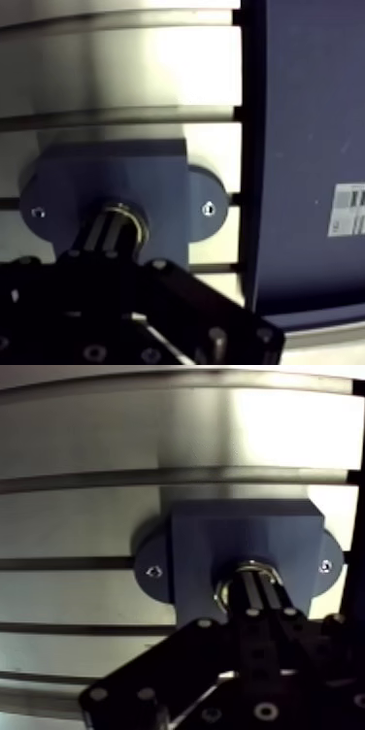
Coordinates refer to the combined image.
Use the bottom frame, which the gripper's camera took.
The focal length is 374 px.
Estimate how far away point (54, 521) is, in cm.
19.8
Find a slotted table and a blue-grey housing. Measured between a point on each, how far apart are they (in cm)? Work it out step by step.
Slotted table: at (21, 471), depth ≈ 18.4 cm
Blue-grey housing: at (201, 540), depth ≈ 17.7 cm
Gap in the image plane ≈ 10.3 cm
Depth gap = 18.4 - 17.7 = 0.7 cm
Distance = √(gap in the image plane² + depth gap²) = √(10.3² + 0.7²) = 10.3 cm
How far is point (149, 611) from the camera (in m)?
0.226
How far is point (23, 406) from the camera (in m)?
0.168
